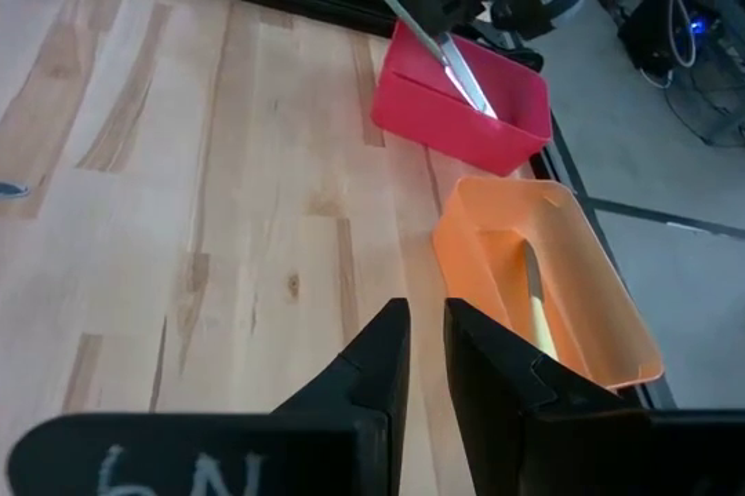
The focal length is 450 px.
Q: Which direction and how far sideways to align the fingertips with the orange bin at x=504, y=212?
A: right 9.4 cm
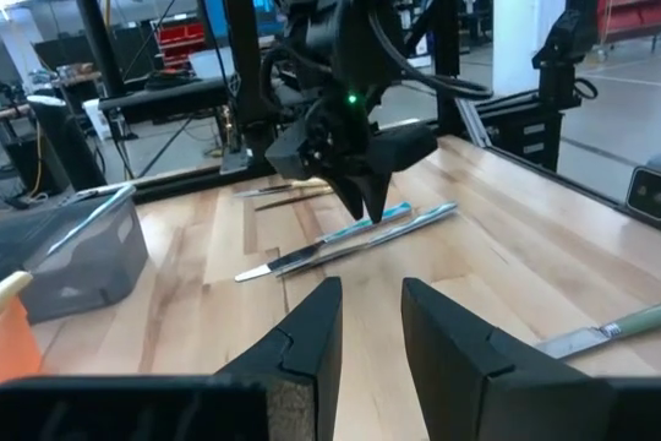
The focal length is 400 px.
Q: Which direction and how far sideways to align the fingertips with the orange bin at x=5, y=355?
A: left 26.7 cm
